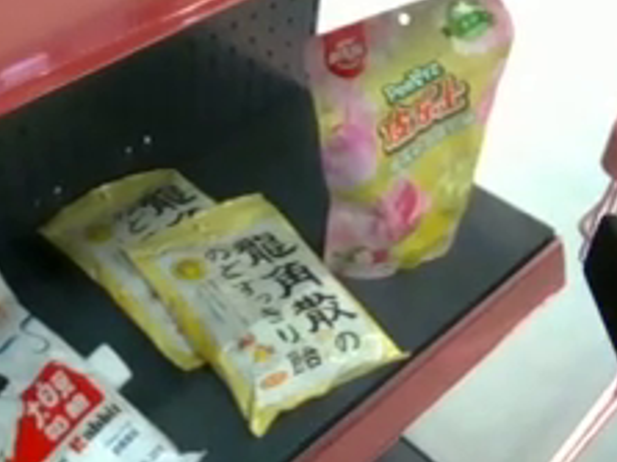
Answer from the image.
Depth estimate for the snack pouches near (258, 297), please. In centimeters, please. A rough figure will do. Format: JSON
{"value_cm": 66}
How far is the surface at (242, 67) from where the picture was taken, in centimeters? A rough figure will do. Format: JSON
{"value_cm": 82}
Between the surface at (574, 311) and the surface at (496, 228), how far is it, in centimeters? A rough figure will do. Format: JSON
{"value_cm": 63}
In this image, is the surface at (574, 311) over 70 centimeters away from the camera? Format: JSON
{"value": true}
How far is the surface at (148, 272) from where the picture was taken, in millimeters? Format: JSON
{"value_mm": 669}
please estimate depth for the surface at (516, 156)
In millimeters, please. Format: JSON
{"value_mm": 1759}
